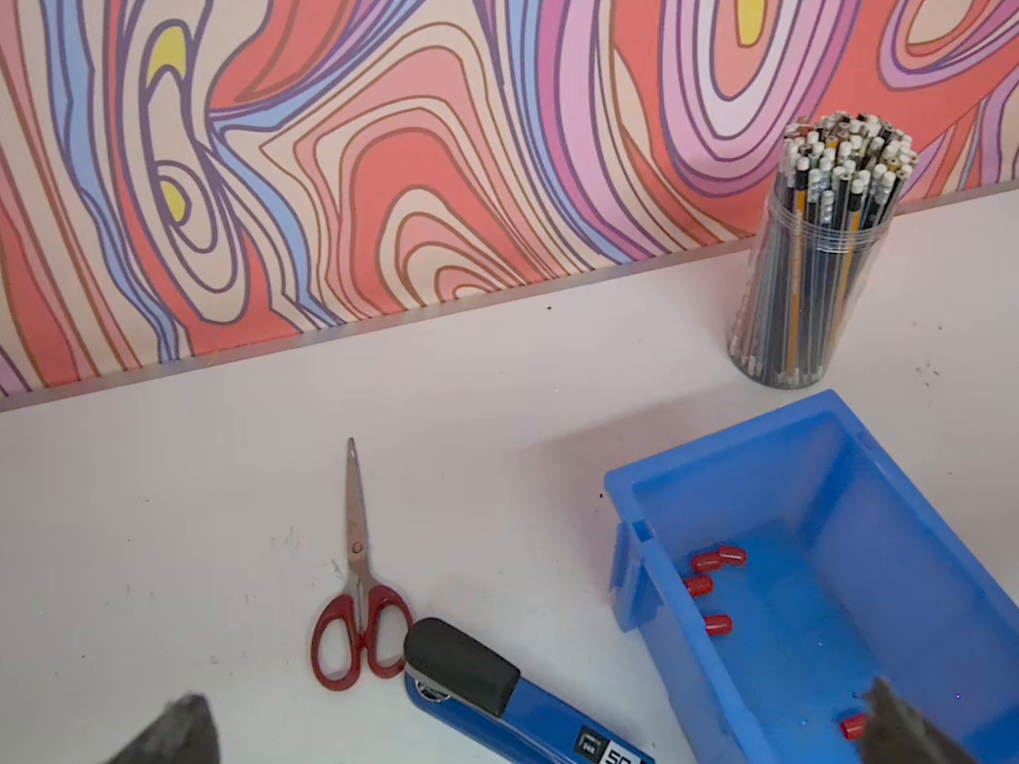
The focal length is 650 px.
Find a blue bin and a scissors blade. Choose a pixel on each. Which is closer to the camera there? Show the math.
Blue bin: pixel (860, 598), depth: about 40.4 cm
Scissors blade: pixel (356, 497), depth: about 47.9 cm
Comparison: 40.4 < 47.9
Closer to the camera: blue bin
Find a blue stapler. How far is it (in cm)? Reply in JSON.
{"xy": [465, 686], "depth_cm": 34.0}
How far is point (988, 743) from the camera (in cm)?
33.5
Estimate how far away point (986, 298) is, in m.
0.596
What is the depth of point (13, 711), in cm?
39.2
